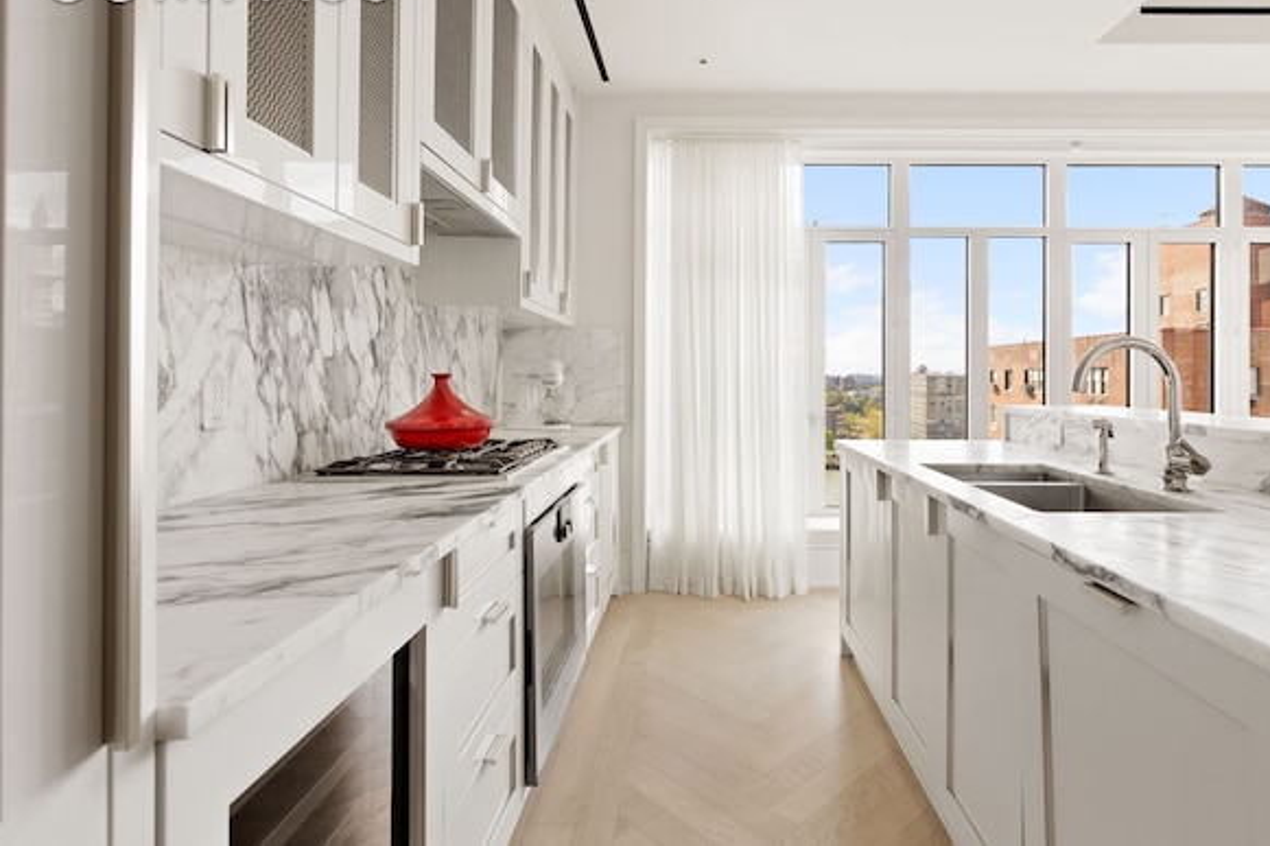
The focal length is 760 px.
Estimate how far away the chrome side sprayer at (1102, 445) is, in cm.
212.6
